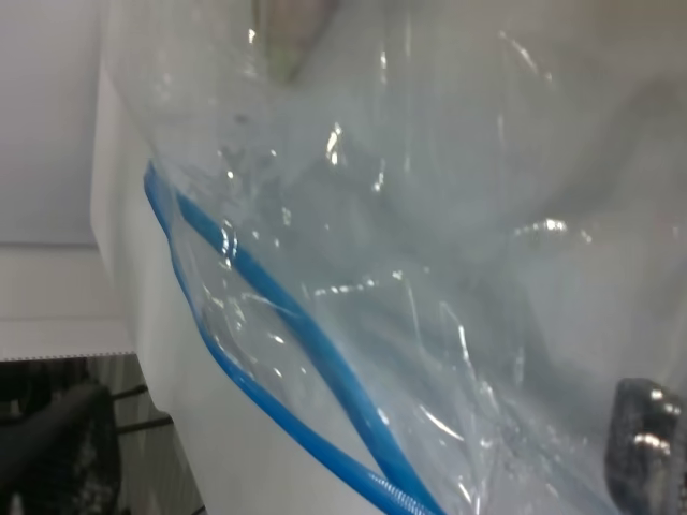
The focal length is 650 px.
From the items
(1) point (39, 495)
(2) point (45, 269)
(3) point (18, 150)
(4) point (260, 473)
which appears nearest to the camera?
(1) point (39, 495)

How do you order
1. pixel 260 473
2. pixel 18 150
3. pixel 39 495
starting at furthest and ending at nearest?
pixel 18 150 > pixel 260 473 > pixel 39 495

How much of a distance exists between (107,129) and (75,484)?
593 mm

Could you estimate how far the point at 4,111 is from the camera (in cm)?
71.3

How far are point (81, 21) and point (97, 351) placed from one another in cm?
93.8

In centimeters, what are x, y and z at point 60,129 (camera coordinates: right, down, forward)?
(-32.0, -14.5, 74.1)

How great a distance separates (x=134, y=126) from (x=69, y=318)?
939 mm

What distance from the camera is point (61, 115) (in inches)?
28.73

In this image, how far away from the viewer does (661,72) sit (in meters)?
0.143

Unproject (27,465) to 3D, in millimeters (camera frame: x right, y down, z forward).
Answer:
(-46, 30, 96)

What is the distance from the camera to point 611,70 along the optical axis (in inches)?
6.06

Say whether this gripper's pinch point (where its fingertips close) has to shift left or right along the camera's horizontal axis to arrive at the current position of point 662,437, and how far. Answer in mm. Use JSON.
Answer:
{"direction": "right", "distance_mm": 50}

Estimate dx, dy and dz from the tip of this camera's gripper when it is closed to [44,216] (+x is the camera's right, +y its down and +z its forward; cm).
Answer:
(-38.2, -8.3, 71.2)

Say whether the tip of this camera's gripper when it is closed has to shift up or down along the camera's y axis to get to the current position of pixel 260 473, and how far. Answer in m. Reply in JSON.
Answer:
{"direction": "down", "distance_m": 0.079}

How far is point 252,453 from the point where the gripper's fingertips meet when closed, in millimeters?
236

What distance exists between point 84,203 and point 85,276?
0.524 meters

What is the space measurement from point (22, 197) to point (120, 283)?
0.961ft

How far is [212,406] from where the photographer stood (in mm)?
393

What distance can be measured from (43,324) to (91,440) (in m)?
1.371

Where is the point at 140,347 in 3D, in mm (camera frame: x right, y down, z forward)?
(-169, 73, 540)

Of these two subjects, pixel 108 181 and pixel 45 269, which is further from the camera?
pixel 45 269

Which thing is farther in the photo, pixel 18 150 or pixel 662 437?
pixel 18 150

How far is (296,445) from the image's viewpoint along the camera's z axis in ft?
0.971

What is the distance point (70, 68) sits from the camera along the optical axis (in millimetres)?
695

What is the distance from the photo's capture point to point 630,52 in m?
0.150

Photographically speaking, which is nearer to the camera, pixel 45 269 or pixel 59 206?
pixel 59 206

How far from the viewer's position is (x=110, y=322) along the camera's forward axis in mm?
1403
